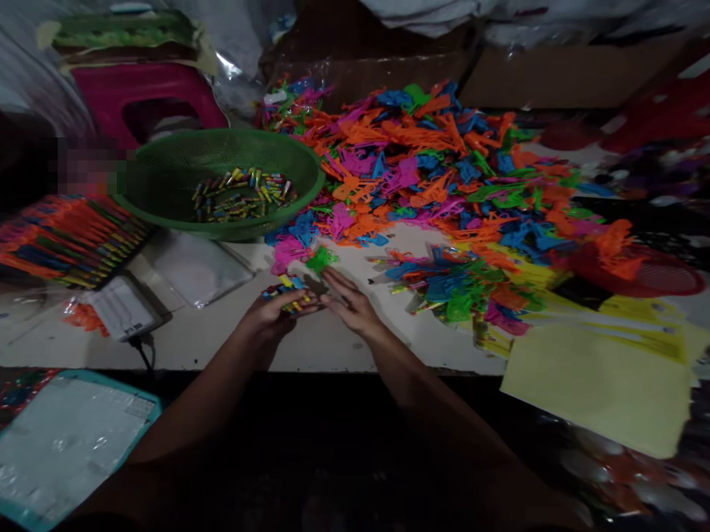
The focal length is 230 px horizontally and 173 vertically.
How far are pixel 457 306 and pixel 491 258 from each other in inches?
6.37

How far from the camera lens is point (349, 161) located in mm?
464

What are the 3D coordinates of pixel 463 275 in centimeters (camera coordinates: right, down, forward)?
(16.3, 2.1, 41.7)

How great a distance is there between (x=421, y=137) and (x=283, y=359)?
20.79 inches

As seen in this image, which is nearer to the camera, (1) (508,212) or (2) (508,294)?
(2) (508,294)

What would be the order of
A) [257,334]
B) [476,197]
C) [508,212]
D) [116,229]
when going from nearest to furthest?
[257,334] → [116,229] → [476,197] → [508,212]

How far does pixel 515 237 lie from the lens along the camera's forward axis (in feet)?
1.67

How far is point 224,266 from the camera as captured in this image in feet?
1.30

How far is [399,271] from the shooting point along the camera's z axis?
43.1 centimetres

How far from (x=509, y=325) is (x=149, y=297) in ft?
1.96

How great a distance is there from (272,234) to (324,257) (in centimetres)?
13.1

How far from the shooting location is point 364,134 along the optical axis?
44.9 centimetres

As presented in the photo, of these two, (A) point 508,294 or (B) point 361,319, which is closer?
(B) point 361,319

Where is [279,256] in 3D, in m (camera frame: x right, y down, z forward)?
(-0.148, -0.024, 0.435)

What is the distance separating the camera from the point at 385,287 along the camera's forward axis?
441 millimetres

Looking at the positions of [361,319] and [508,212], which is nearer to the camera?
[361,319]

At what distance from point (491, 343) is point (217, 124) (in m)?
0.80

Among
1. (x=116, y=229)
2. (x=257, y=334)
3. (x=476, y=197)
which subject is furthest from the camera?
(x=476, y=197)

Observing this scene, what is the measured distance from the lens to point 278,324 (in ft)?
1.06

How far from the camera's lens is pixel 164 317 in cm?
33.2

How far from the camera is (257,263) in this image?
0.42 metres

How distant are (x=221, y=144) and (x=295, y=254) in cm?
43.5

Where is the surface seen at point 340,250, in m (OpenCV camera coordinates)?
(-0.033, -0.041, 0.472)
